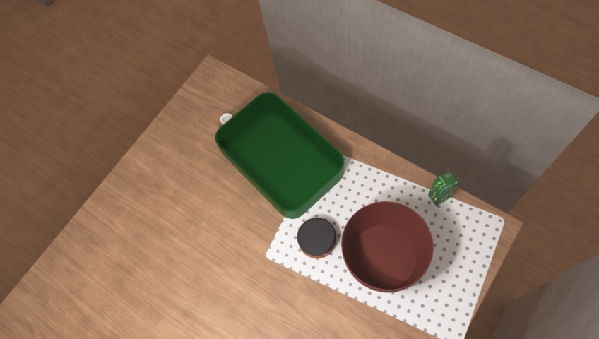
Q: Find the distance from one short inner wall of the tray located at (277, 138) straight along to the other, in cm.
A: 27.2
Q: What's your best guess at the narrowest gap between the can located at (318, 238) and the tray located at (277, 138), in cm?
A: 2.5
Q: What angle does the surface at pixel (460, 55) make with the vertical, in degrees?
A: 0
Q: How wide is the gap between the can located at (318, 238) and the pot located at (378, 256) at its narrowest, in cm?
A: 2.5
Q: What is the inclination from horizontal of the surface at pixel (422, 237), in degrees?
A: 77
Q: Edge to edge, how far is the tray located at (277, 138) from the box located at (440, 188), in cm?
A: 19.5
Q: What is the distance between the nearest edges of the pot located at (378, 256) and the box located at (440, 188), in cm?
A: 7.3
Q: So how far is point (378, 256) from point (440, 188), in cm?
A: 19.6
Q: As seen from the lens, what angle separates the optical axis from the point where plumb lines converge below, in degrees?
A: 24
